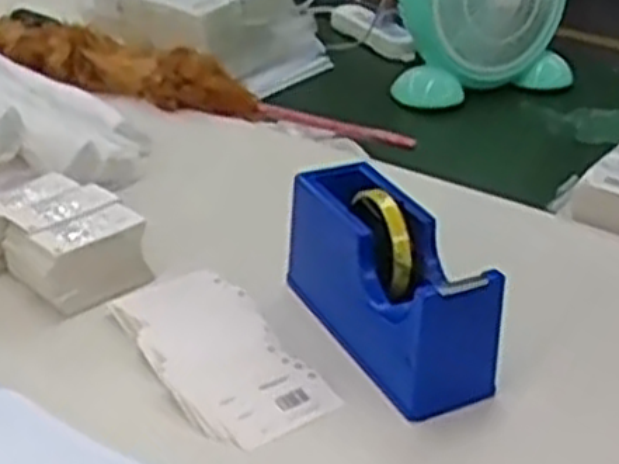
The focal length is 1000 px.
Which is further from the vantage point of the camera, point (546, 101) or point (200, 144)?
point (546, 101)

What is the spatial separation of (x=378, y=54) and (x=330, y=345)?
73.8 cm

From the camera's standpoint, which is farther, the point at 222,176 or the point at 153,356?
the point at 222,176

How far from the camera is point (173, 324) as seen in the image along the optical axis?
773mm

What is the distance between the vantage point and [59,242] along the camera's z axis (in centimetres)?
78.7

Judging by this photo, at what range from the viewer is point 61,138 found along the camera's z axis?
937 millimetres

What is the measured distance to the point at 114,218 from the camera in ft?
2.718

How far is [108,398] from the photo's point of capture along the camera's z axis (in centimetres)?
73.2

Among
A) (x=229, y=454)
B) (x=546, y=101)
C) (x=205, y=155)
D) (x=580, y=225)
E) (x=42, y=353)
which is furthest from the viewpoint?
(x=546, y=101)

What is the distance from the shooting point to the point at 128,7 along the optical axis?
48.12 inches

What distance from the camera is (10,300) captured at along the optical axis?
84.1 cm

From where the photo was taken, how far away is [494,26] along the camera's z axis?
126.8 cm

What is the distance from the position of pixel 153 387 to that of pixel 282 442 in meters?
0.103

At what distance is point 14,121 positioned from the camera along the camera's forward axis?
928mm

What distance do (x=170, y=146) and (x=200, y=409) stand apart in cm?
45.9

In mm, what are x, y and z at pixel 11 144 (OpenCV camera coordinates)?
(-271, -80, 934)

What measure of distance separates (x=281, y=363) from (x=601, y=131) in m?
0.656

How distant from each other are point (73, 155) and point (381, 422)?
1.289ft

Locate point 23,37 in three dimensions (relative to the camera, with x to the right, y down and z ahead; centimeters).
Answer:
(-34.1, -23.2, 122.2)

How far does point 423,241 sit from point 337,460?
17.6 cm

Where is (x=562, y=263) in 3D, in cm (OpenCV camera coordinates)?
(23.6, 2.9, 92.2)

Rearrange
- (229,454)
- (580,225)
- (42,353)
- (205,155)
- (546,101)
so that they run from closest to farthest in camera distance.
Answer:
(229,454), (42,353), (580,225), (205,155), (546,101)

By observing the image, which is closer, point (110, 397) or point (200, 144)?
point (110, 397)
